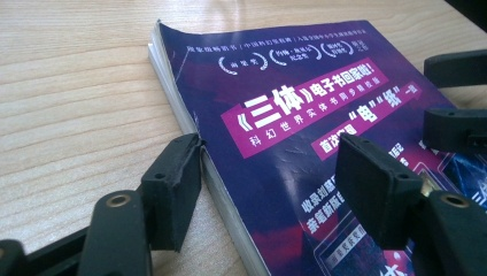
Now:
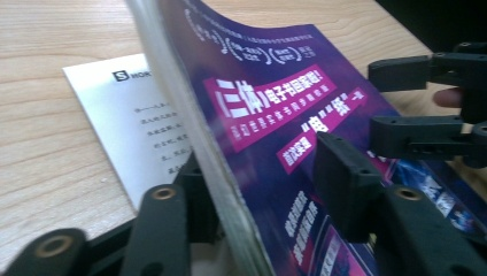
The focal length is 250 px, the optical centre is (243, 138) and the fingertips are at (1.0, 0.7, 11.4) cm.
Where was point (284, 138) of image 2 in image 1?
[324, 128]
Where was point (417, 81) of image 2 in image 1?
[481, 76]
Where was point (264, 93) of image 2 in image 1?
[309, 89]
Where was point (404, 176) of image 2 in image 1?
[459, 171]
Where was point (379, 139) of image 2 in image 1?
[434, 131]
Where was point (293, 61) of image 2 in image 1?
[345, 54]
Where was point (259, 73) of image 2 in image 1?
[305, 70]
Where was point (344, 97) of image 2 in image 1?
[396, 90]
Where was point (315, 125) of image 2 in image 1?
[363, 114]
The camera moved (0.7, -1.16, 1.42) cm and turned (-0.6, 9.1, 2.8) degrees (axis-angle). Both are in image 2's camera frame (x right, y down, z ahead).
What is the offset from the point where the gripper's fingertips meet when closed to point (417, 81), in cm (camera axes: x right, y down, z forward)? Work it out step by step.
Same point in image 1: (481, 76)
Lens distortion: small
Corrected for the turn = (481, 76) rotated by (0.6, -9.1, -2.8) degrees = (412, 72)
Disparity in y = 72 - 81 = -9 px, too small to triangulate
Estimated depth ≈ 18.3 cm
Right of the camera ≈ 12.9 cm
Down from the camera ≈ -4.2 cm
From the fingertips = (right, down, depth) - fingertips = (12.9, -4.2, 18.3) - (1.0, 0.7, 11.4) = (11.9, -4.9, 6.9) cm
If I closed now, would that point be between the fingertips? no
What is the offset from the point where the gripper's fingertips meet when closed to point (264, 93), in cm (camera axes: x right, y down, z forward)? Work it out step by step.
Same point in image 1: (309, 89)
Lens distortion: too large to triangulate
Estimated depth ≈ 13.6 cm
Right of the camera = (x - centre x) * depth / focal length = (264 - 243) * 13.6 / 250 = 1.1 cm
Down from the camera = (y - centre y) * depth / focal length = (93 - 138) * 13.6 / 250 = -2.4 cm
From the fingertips = (right, down, depth) - fingertips = (1.1, -2.4, 13.6) - (1.0, 0.7, 11.4) = (0.1, -3.1, 2.2) cm
If I closed now, would that point be between the fingertips? no
